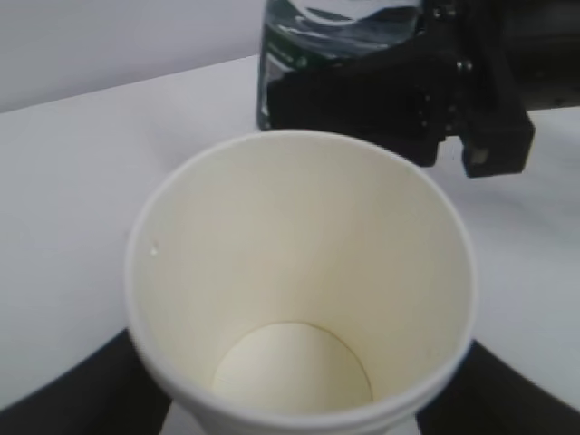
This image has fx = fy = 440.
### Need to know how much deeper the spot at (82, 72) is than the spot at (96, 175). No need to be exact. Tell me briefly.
9 centimeters behind.

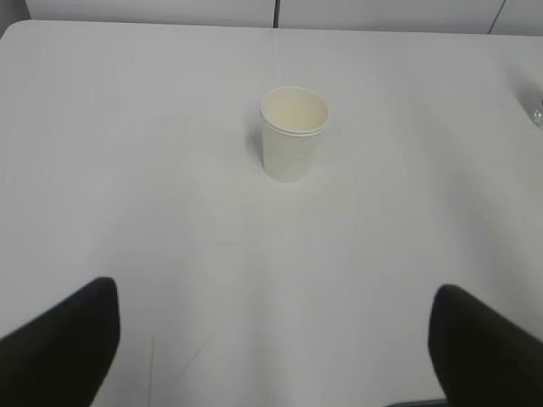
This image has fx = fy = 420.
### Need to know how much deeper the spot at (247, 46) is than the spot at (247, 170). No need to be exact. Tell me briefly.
18 centimeters behind.

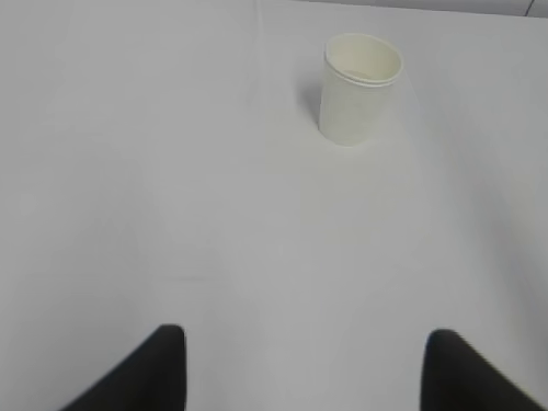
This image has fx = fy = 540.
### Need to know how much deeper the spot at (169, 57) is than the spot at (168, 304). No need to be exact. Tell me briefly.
19 centimeters behind.

